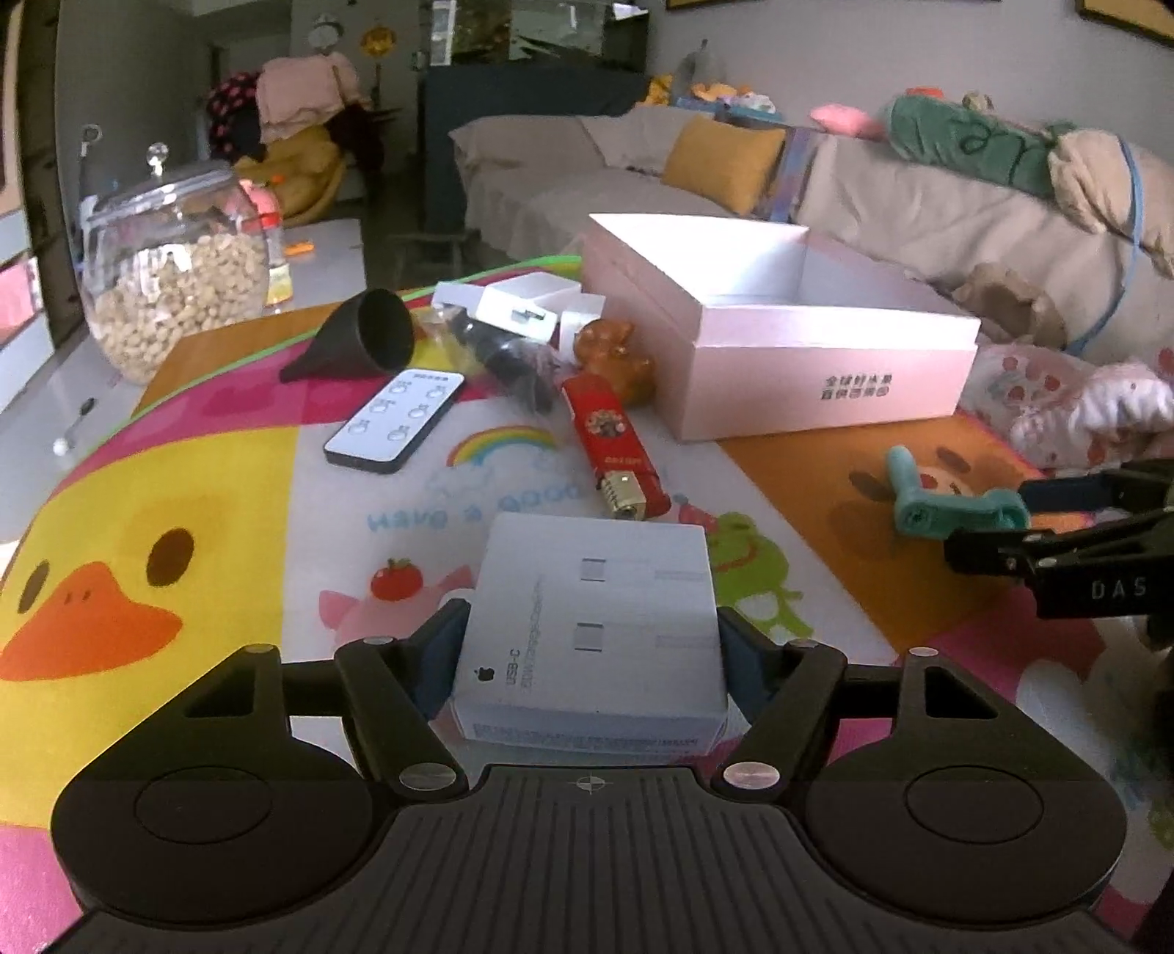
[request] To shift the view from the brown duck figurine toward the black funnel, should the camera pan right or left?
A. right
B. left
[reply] B
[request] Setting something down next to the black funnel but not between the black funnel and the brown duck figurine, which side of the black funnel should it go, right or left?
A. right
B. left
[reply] B
